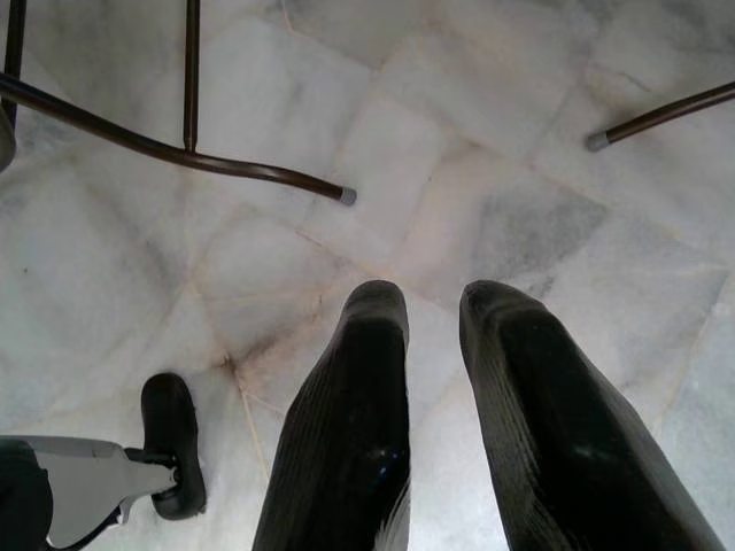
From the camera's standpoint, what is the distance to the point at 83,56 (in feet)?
2.772

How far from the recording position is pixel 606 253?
26.57 inches

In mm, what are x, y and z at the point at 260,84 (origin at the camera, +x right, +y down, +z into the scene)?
(-183, -310, 772)

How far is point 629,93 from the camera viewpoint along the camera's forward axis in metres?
0.726

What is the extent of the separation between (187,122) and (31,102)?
180mm

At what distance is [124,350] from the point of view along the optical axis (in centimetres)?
69.0

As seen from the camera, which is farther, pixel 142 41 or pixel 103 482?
pixel 142 41

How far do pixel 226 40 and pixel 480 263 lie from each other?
0.576 metres

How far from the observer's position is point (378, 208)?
27.91 inches

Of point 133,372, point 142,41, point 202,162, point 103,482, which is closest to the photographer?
point 103,482

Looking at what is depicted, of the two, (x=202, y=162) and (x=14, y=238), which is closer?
(x=202, y=162)

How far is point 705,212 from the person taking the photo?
0.678 metres

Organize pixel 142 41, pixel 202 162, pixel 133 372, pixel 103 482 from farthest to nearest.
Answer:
pixel 142 41
pixel 133 372
pixel 202 162
pixel 103 482

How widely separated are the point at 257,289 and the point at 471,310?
632mm

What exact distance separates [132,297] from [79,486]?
36.4 centimetres

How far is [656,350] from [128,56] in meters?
0.985

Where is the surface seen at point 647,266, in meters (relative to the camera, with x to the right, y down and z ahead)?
(0.397, -0.006, 0.668)

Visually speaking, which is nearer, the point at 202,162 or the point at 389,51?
the point at 202,162

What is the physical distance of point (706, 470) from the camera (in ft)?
2.009

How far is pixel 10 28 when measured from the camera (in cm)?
69.4

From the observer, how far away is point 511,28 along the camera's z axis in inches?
30.11

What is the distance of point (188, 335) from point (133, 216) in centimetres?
21.7

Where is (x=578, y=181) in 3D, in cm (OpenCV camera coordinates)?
(31.2, -13.4, 69.9)
